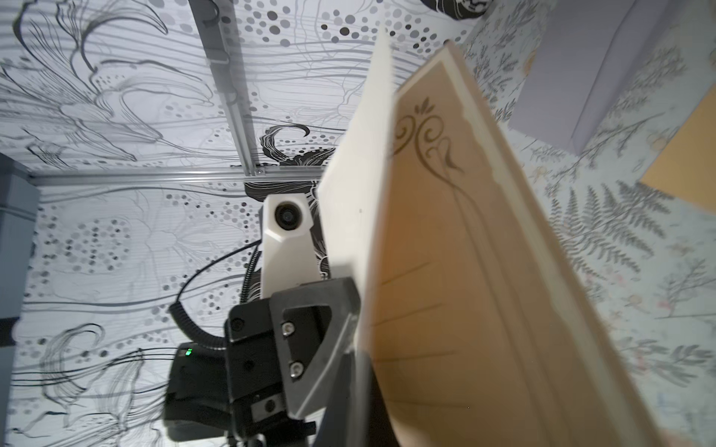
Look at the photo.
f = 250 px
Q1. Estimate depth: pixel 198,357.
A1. 19.5 centimeters.

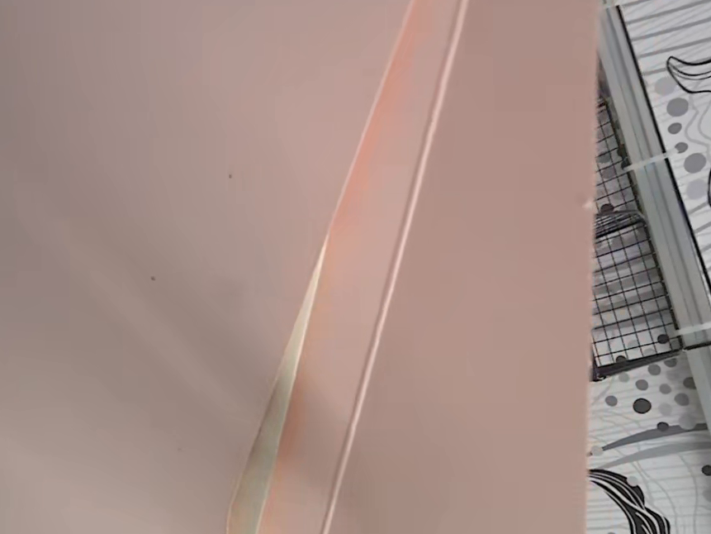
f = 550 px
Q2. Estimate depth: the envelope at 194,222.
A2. 10.9 centimeters.

